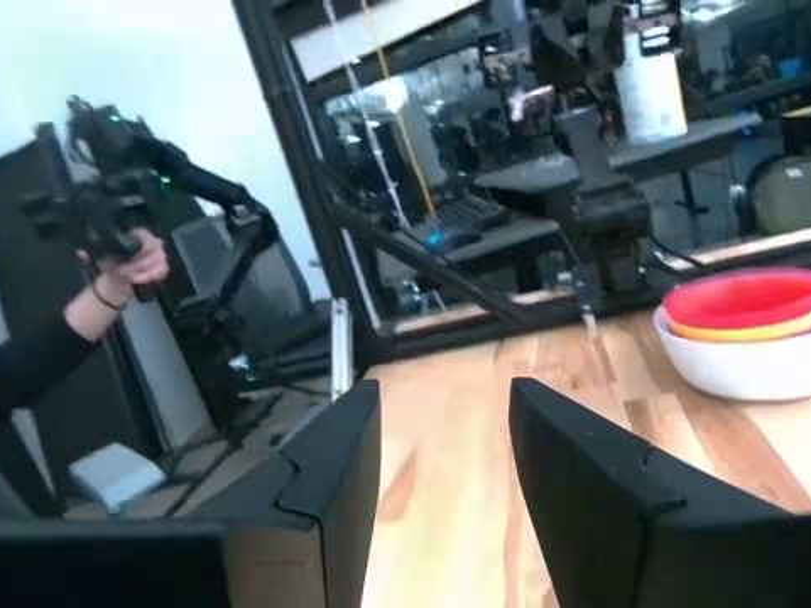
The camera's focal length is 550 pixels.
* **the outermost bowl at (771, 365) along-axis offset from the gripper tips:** 272 mm.
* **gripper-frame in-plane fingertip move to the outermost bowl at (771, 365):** 266 mm right and 128 mm down.
